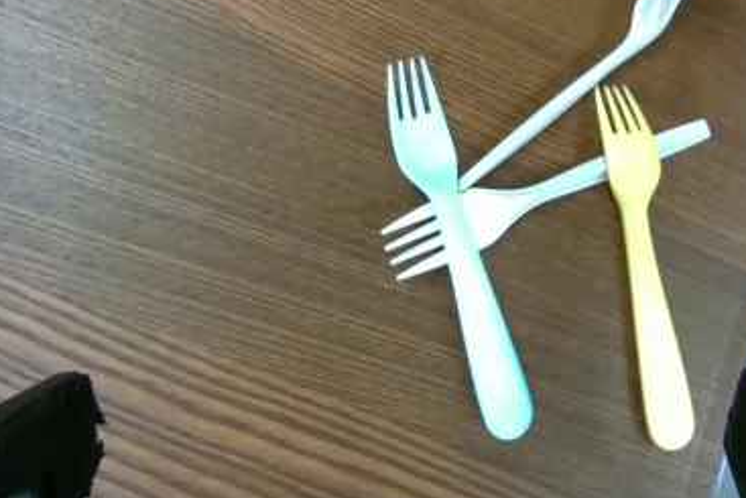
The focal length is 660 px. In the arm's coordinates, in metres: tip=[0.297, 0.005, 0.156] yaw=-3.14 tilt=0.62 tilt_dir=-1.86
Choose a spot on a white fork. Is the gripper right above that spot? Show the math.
White fork: at (417, 120)
Where the gripper would land: (322, 315)
Error right in the image ≈ 0.035 m
Error up in the image ≈ 0.078 m
Image right, in the arm's axes = (cos(yaw), sin(yaw)) = (cos(-3.14), sin(-3.14)) = (-1.000, -0.002)
Image up, in the arm's axes = (-sin(yaw), cos(yaw)) = (0.002, -1.000)
Move = error right · image right + error up · image up = 0.035 · (-1.000, -0.002) + 0.078 · (0.002, -1.000) = (-0.035, -0.078) m
Target = tip + move = (0.297, 0.005) + (-0.035, -0.078) = (0.262, -0.073) m
Distance to move = √((-0.035)² + (-0.078)²) = 0.085 m
Lined up (within 0.02 m)? 0.085 ≥ 0.02, so no
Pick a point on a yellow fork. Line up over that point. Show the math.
Yellow fork: at (625, 129)
Where the gripper would land: (322, 315)
Error right in the image ≈ 0.129 m
Error up in the image ≈ 0.081 m
Image right, in the arm's axes = (cos(yaw), sin(yaw)) = (cos(-3.14), sin(-3.14)) = (-1.000, -0.002)
Image up, in the arm's axes = (-sin(yaw), cos(yaw)) = (0.002, -1.000)
Move = error right · image right + error up · image up = 0.129 · (-1.000, -0.002) + 0.081 · (0.002, -1.000) = (-0.129, -0.081) m
Target = tip + move = (0.297, 0.005) + (-0.129, -0.081) = (0.168, -0.076) m
Distance to move = √((-0.129)² + (-0.081)²) = 0.152 m
Lined up before moving (within 0.02 m)? 0.152 ≥ 0.02, so no
